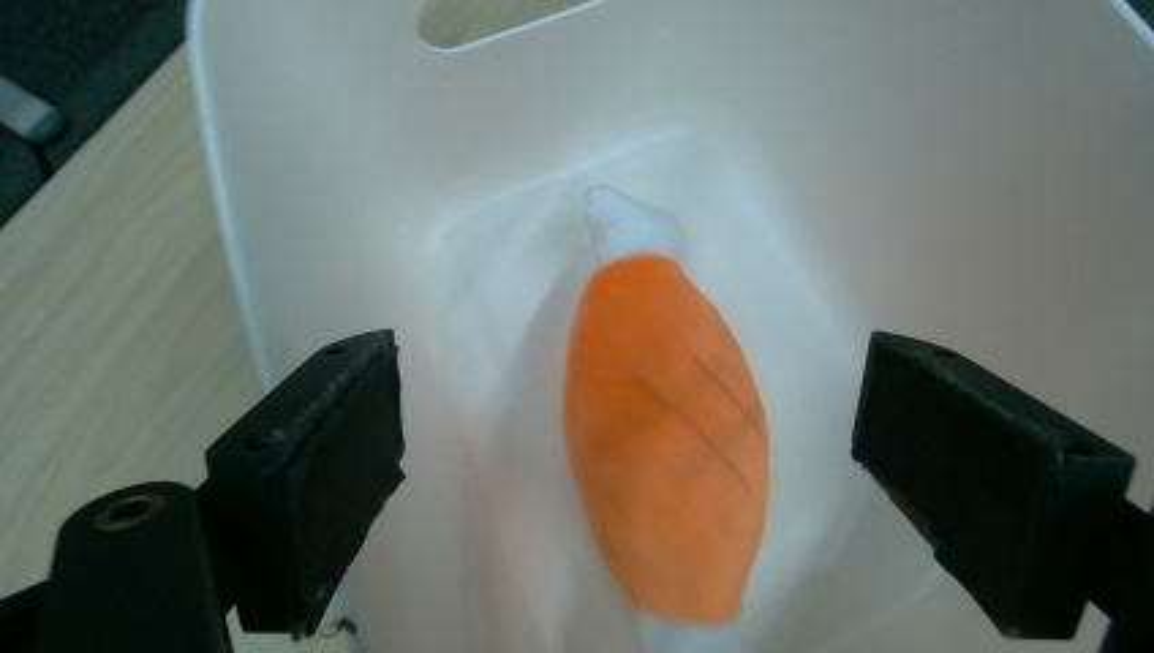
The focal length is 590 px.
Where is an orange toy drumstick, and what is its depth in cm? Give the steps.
Position in the image: (668, 420)
Endpoints: (564, 419), (766, 419)
Size in pixels = 766 − 564 = 202 px
Actual size ≈ 7.5 cm
Depth = focal length × actual size ÷ size in pixels = 590 × 7.5 ÷ 202 = 21.9 cm
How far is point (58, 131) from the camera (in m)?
1.05
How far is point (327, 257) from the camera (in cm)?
16.9
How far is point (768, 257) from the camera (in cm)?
26.6
